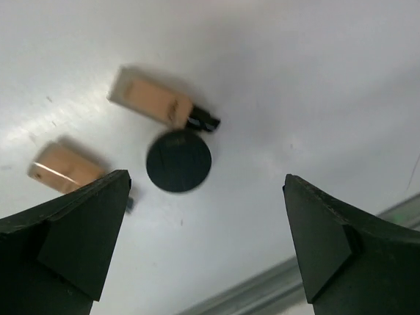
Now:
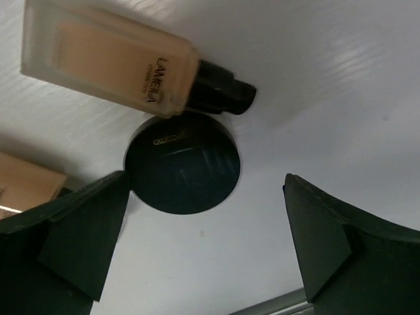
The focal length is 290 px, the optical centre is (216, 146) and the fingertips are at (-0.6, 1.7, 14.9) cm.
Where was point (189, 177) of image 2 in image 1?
[183, 166]
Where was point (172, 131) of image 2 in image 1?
[176, 139]
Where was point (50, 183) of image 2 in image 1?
[94, 170]
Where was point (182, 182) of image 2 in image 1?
[178, 169]
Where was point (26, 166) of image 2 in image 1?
[82, 158]
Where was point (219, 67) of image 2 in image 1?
[202, 109]
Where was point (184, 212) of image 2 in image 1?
[178, 191]
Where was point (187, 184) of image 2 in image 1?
[181, 171]
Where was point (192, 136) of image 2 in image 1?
[186, 141]
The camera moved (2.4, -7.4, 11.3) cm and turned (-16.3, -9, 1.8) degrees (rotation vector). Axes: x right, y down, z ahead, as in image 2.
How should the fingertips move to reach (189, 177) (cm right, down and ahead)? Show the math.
In image 1: (183, 166)
Lens distortion: small
Without the rotation = (183, 166) rotated by (16.3, 9, -1.8) degrees = (228, 83)
Disparity in y = 83 − 177 = -94 px
Pixels from centre = 83 − 146 = -63 px
Depth = (focal length × move down − pixels from centre × move ahead) / disparity = (290 × (-7.4) − (-63) × 11.3) / (-94) = (-2146 − (-711.9)) / (-94) = -1434.1 / (-94) = 15.3 cm
Right of the camera = (x − centre x) × depth / focal length = (189 − 216) × 15.3 / 290 = -1.4 cm
Down from the camera = (y − centre y) × depth / focal length = (177 − 146) × 15.3 / 290 = 1.6 cm
From the fingertips = (right, down, depth) − fingertips = (-1.4, 1.6, 15.3) − (-0.6, 1.7, 14.9) = (-0.8, -0.1, 0.4) cm
Would the fingertips close on that exact spot? yes
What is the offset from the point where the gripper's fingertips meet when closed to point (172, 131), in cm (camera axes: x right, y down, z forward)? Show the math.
In image 1: (176, 139)
Lens distortion: small
Without the rotation = (176, 139) rotated by (16.3, 9, -1.8) degrees = (220, 54)
Disparity in y = 54 − 131 = -77 px
Pixels from centre = 54 − 146 = -92 px
Depth = (focal length × move down − pixels from centre × move ahead) / disparity = (290 × (-7.4) − (-92) × 11.3) / (-77) = (-2146 − (-1039.6)) / (-77) = -1106.4 / (-77) = 14.4 cm
Right of the camera = (x − centre x) × depth / focal length = (172 − 216) × 14.4 / 290 = -2.2 cm
Down from the camera = (y − centre y) × depth / focal length = (131 − 146) × 14.4 / 290 = -0.7 cm
From the fingertips = (right, down, depth) − fingertips = (-2.2, -0.7, 14.4) − (-0.6, 1.7, 14.9) = (-1.6, -2.4, -0.5) cm
Would the fingertips close on that exact spot? no
